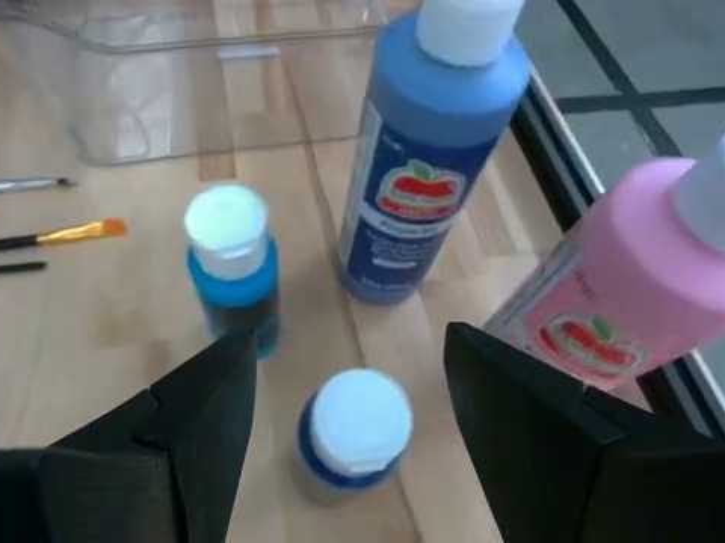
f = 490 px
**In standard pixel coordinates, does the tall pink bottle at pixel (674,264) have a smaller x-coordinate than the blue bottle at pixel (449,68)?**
No

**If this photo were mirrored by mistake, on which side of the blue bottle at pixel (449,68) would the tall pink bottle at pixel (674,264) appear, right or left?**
Left

